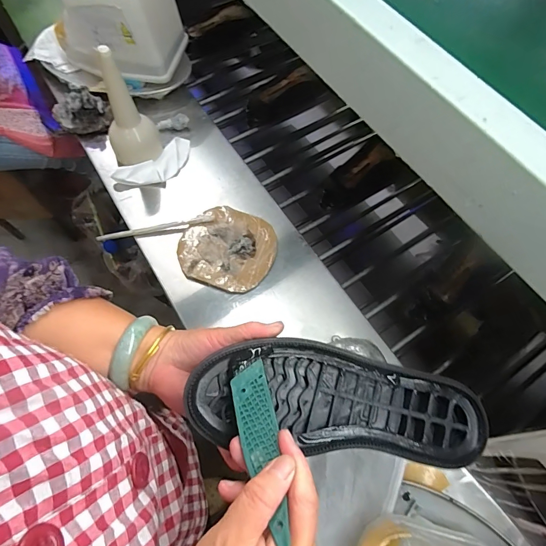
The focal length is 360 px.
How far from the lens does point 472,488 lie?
0.505m

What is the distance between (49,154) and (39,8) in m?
0.701

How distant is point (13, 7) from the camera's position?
4.176ft

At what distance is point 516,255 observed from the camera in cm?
30.3

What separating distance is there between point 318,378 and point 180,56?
75.2cm

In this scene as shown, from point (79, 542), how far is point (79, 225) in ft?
3.280

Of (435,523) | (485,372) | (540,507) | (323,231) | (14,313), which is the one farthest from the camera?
(485,372)

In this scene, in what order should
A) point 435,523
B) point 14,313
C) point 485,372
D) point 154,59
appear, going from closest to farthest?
1. point 14,313
2. point 435,523
3. point 154,59
4. point 485,372

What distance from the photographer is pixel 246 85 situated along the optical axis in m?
0.896

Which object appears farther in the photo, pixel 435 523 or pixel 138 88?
pixel 138 88

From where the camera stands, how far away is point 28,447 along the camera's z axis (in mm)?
196

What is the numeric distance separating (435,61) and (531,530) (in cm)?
52.6

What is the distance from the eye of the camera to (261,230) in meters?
0.622

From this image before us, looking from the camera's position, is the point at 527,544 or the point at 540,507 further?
the point at 527,544

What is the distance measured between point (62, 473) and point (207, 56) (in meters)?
0.918

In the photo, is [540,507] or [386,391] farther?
[540,507]

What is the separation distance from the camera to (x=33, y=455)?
0.645ft

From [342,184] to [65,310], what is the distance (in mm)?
507

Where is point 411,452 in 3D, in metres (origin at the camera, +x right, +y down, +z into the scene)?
(0.116, 0.150, 0.305)

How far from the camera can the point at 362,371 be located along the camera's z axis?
318mm

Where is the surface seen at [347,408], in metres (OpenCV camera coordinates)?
(0.064, 0.116, 0.312)

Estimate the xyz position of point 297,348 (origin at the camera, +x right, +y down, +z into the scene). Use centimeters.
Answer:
(2.1, 6.4, 31.0)

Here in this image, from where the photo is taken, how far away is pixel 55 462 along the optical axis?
0.203 m
